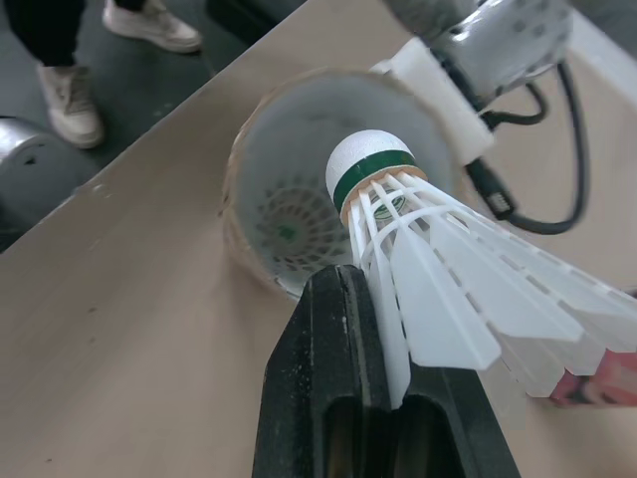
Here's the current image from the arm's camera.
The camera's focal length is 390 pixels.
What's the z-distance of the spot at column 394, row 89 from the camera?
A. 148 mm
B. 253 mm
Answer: A
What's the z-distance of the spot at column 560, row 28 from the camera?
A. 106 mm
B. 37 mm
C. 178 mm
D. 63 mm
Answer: C
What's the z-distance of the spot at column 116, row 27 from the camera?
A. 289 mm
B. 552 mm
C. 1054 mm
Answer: C
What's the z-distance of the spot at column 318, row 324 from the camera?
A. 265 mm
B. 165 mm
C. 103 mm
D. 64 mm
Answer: D
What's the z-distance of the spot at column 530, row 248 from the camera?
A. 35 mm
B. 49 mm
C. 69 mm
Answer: C
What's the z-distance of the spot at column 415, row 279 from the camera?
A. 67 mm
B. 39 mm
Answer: A
